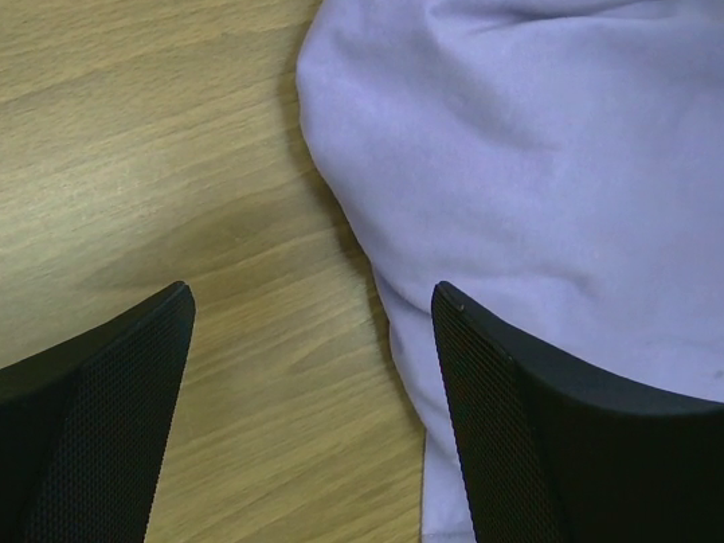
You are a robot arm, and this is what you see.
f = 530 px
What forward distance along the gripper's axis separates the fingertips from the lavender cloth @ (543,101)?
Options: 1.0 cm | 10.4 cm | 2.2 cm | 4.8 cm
10.4 cm

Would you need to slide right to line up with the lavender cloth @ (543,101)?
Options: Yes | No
Yes

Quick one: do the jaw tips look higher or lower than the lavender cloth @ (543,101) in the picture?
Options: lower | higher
lower

